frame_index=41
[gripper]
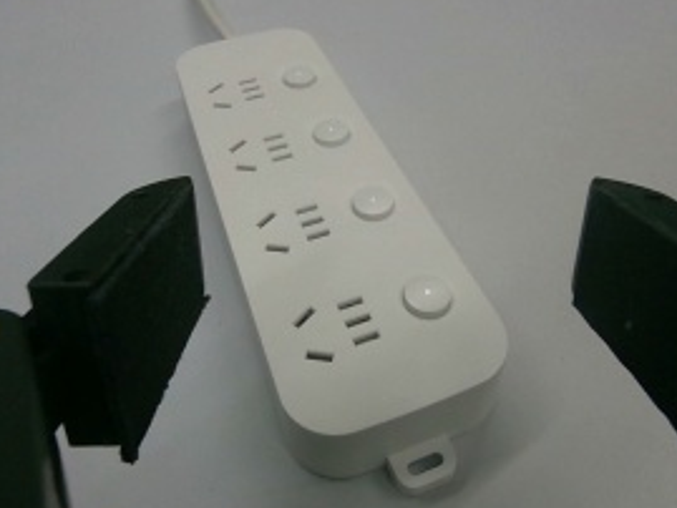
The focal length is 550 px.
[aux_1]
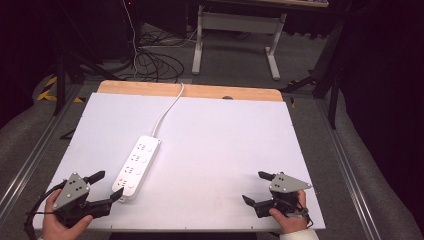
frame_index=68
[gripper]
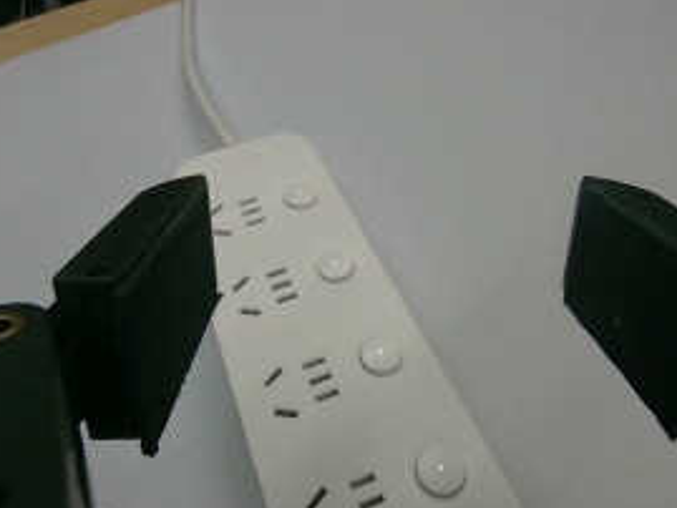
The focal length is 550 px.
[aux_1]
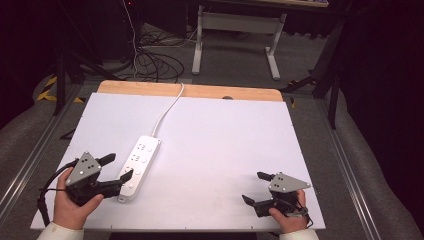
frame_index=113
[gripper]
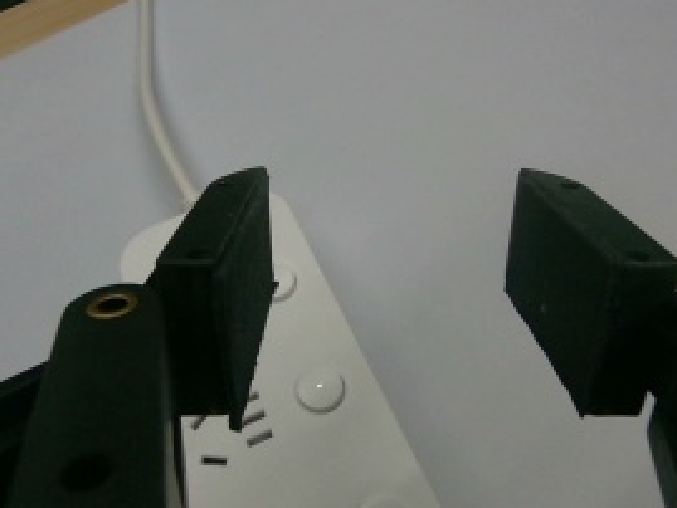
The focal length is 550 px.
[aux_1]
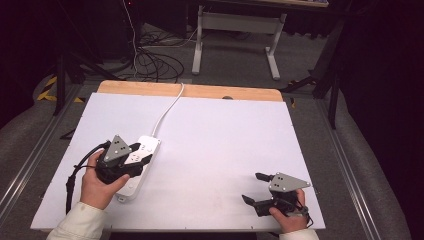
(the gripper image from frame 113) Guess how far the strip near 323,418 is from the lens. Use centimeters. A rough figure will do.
16 cm
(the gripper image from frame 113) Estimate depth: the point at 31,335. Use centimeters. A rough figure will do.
23 cm
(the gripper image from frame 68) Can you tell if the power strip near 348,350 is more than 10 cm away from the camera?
yes
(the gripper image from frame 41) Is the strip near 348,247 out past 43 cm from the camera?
no
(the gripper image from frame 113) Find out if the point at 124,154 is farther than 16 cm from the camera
yes
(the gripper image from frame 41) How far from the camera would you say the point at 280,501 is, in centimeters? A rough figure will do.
16 cm
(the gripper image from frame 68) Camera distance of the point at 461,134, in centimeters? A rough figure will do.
31 cm
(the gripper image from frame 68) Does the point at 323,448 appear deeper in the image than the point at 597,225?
yes
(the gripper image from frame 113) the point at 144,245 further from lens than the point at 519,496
yes
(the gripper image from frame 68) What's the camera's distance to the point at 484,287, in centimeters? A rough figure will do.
24 cm
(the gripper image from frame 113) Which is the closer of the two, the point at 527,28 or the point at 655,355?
the point at 655,355
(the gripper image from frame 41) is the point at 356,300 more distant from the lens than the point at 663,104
no
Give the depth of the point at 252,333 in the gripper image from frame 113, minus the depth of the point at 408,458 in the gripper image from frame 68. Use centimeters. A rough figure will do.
-7 cm
